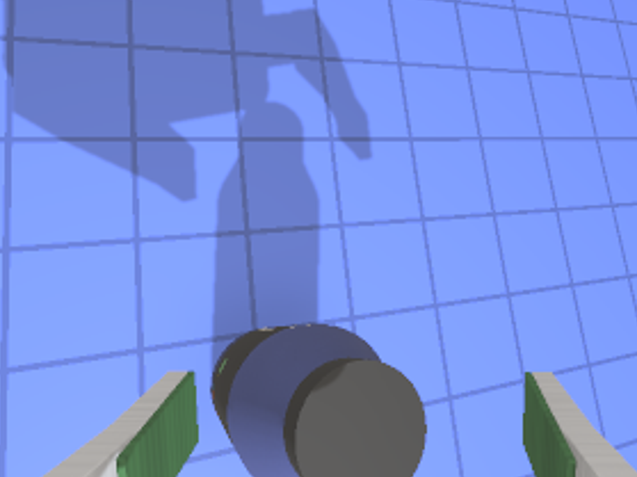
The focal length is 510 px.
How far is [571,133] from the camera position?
316 millimetres

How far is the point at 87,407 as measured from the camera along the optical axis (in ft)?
0.756

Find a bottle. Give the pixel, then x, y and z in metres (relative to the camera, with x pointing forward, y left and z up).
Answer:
[329,416], at (0.114, -0.004, -0.037)

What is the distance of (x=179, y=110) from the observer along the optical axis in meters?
0.258

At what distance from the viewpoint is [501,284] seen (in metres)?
0.285

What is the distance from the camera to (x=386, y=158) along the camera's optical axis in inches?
11.03

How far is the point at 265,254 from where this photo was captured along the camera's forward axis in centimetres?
25.6

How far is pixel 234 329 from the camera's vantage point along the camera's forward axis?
248 mm

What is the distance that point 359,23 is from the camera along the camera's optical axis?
0.290 m
